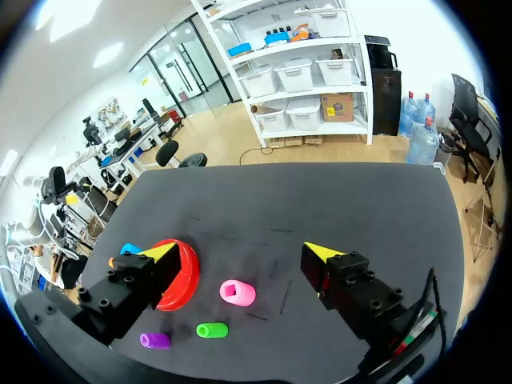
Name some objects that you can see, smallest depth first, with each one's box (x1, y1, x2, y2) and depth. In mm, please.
- pink plastic cup: [220, 280, 256, 306], 201 mm
- red plate: [152, 238, 199, 311], 262 mm
- white storage bin: [316, 58, 353, 86], 896 mm
- white storage bin: [274, 58, 314, 92], 1014 mm
- white storage bin: [239, 64, 278, 97], 1184 mm
- cardboard box: [321, 93, 354, 122], 1233 mm
- white storage bin: [286, 97, 321, 131], 1268 mm
- black office chair: [156, 140, 207, 168], 1415 mm
- cardboard box: [304, 135, 323, 145], 1440 mm
- white storage bin: [255, 99, 290, 132], 1478 mm
- cardboard box: [285, 136, 303, 146], 1555 mm
- cardboard box: [268, 138, 285, 148], 1654 mm

